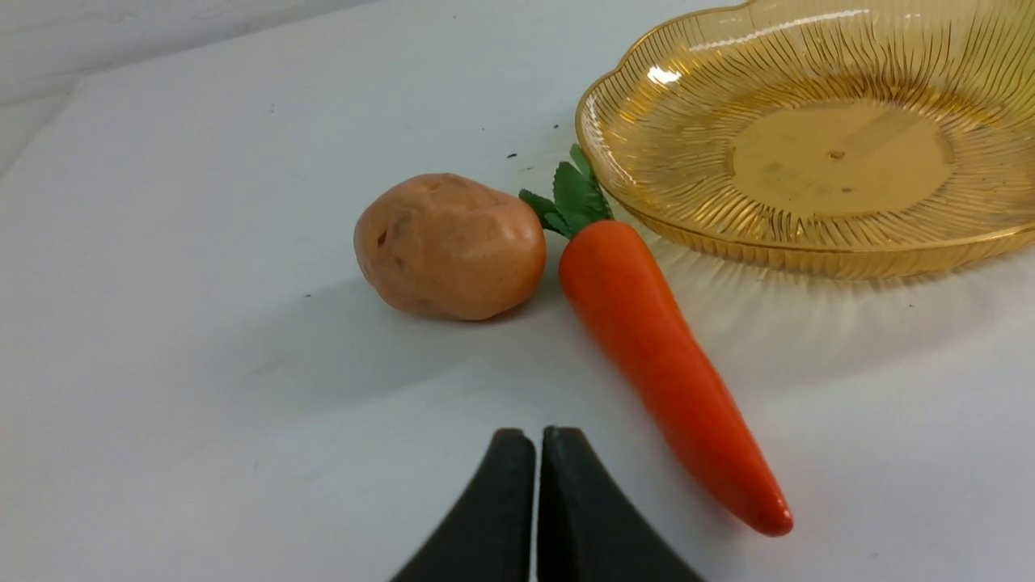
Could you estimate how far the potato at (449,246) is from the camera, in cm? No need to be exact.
It's roughly 30 cm from the lens.
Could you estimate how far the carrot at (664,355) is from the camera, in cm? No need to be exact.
It's roughly 26 cm from the lens.
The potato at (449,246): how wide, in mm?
The potato at (449,246): about 85 mm.
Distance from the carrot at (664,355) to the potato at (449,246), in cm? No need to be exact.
It comes to 10 cm.
